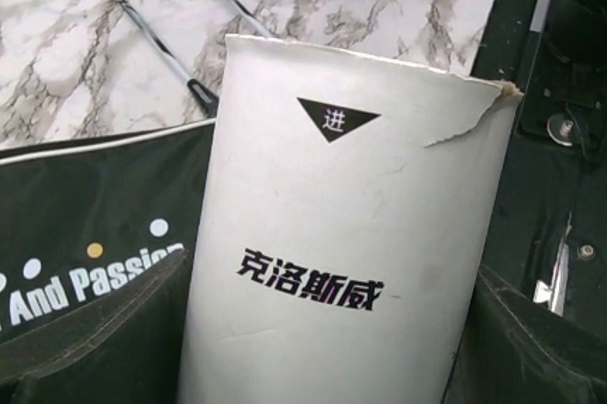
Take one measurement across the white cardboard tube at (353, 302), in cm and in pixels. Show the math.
Real span ≈ 5.4 cm
Edges: (192, 278), (464, 319)
Apparent span = √((464 - 192)² + (319 - 278)²) = 275 px
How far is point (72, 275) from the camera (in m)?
0.322
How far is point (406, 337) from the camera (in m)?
0.099
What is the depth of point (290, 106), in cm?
9.3
